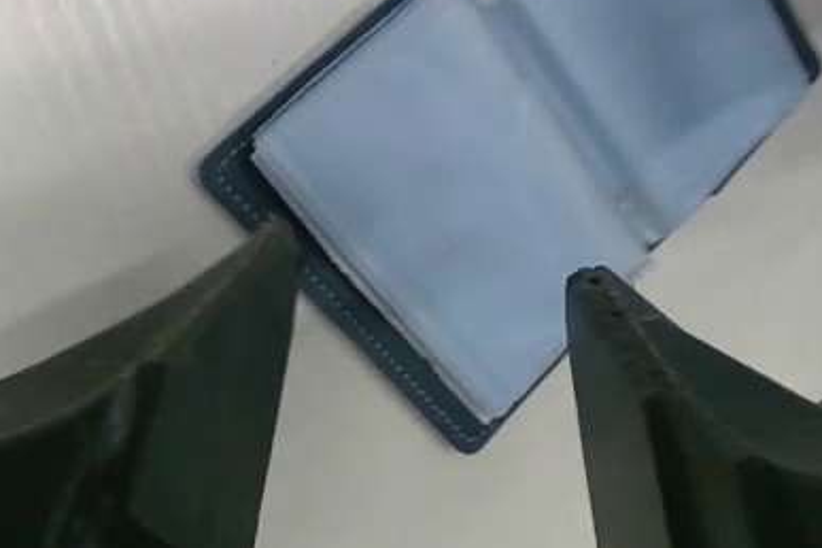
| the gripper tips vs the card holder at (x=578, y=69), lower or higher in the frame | Lower |
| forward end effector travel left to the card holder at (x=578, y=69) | 7.6 cm |
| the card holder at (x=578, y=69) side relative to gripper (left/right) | Right |
